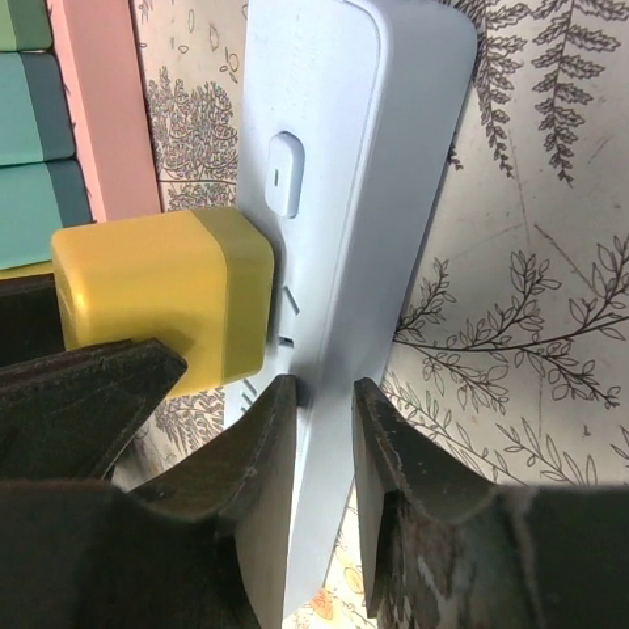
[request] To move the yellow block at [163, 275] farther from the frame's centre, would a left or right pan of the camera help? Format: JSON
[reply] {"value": "right"}
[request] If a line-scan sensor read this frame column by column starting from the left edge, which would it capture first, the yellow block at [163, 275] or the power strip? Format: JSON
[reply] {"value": "the yellow block"}
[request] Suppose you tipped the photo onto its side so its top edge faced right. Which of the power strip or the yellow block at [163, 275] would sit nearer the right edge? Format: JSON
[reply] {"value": "the power strip"}
